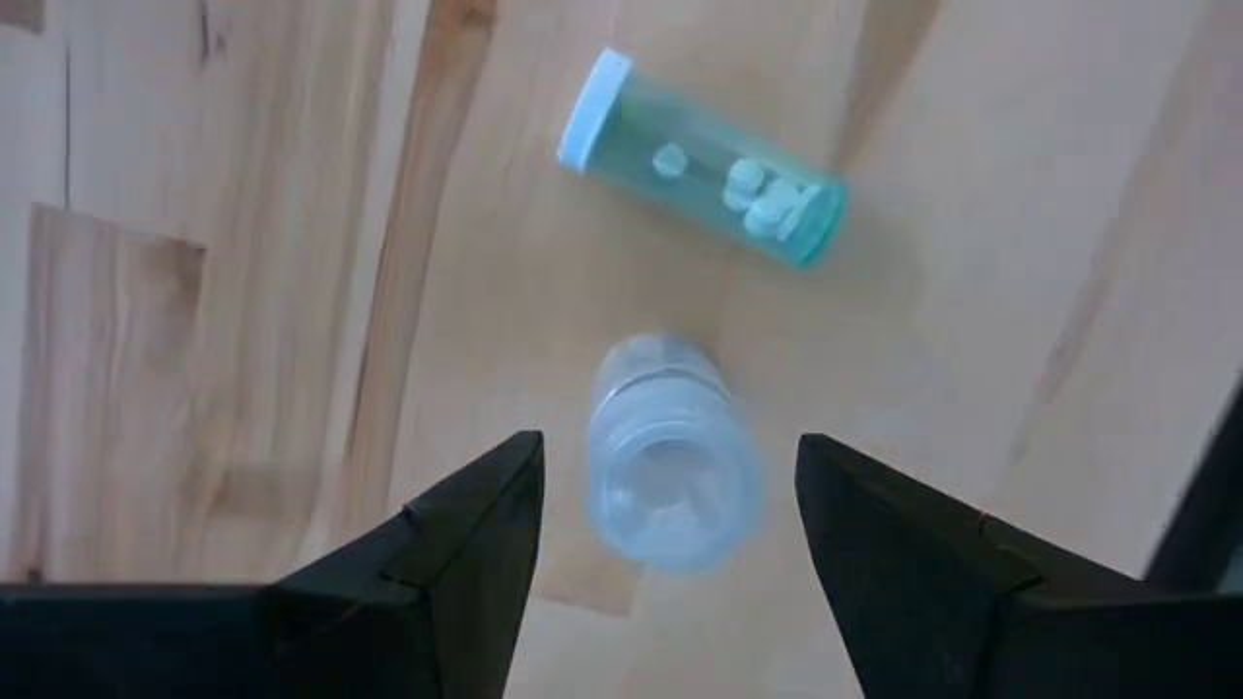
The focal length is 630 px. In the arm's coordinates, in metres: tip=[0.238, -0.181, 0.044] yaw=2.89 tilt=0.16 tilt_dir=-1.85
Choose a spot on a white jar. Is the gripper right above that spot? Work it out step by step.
White jar: at (674, 494)
Where the gripper would land: (682, 461)
Error right in the image ≈ -0.001 m
Error up in the image ≈ -0.007 m
Image right, in the arm's axes = (cos(yaw), sin(yaw)) = (cos(2.89), sin(2.89)) = (-0.969, 0.249)
Image up, in the arm's axes = (-sin(yaw), cos(yaw)) = (-0.249, -0.969)
Move = error right * image right + error up * image up = -0.001 * (-0.969, 0.249) + (-0.007) * (-0.249, -0.969) = (0.003, 0.007) m
New position = tip + move = (0.238, -0.181) + (0.003, 0.007) = (0.241, -0.174) m
Length of the move = sqrt(0.003^2 + 0.007^2) = 0.008 m
Lined up (within 0.02 m)? 0.008 < 0.02, so yes
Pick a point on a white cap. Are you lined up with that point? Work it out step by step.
White cap: at (610, 70)
Where the gripper would land: (682, 461)
Error right in the image ≈ -0.014 m
Error up in the image ≈ 0.073 m
Image right, in the arm's axes = (cos(yaw), sin(yaw)) = (cos(2.89), sin(2.89)) = (-0.969, 0.249)
Image up, in the arm's axes = (-sin(yaw), cos(yaw)) = (-0.249, -0.969)
Move = error right * image right + error up * image up = -0.014 * (-0.969, 0.249) + 0.073 * (-0.249, -0.969) = (-0.005, -0.074) m
New position = tip + move = (0.238, -0.181) + (-0.005, -0.074) = (0.233, -0.255) m
Length of the move = sqrt((-0.005)^2 + (-0.074)^2) = 0.074 m
Lined up (within 0.02 m)? 0.074 >= 0.02, so no
